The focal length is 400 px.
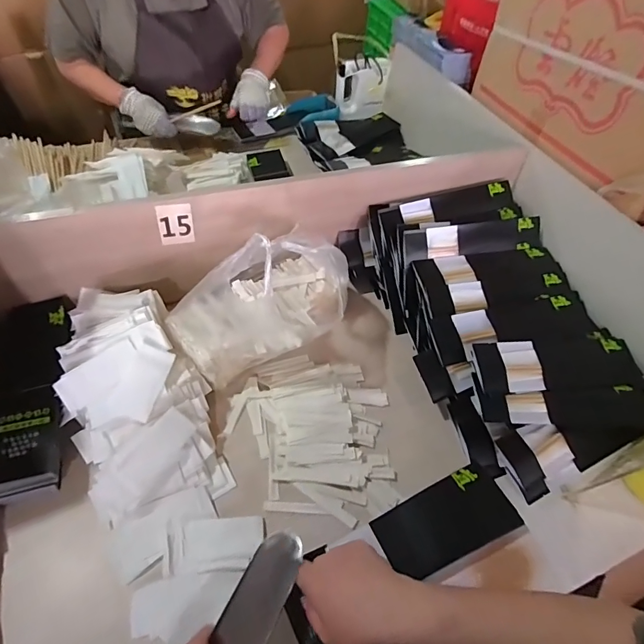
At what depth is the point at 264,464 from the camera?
55.0 centimetres

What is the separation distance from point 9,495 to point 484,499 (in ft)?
1.90

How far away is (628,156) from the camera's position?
0.61 metres

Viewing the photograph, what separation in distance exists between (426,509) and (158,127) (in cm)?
96.7

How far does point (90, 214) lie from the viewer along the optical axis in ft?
1.93

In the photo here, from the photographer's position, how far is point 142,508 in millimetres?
478

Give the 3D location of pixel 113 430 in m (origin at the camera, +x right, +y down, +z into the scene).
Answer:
(-0.255, 0.132, 0.493)

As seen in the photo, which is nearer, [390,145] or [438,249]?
[438,249]

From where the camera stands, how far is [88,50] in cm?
94.5

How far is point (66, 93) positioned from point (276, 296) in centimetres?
129.1

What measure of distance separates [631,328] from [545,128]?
0.38 meters

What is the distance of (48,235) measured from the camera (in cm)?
57.2

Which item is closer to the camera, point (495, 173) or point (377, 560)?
point (377, 560)

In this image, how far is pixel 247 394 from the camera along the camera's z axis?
24.00 inches

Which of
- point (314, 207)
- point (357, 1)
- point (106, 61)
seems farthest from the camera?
point (357, 1)

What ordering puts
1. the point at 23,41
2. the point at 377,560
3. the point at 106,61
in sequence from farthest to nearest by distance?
the point at 23,41 > the point at 106,61 > the point at 377,560

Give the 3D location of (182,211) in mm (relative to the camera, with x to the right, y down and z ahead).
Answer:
(-207, -164, 600)

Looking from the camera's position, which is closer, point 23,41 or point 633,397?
point 633,397

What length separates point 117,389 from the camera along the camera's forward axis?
0.50 meters

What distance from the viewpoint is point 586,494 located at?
557mm

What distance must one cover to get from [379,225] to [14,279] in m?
0.56

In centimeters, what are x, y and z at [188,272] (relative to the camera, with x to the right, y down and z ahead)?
(-22.3, -8.2, 67.4)

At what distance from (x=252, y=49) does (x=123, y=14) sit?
310 millimetres
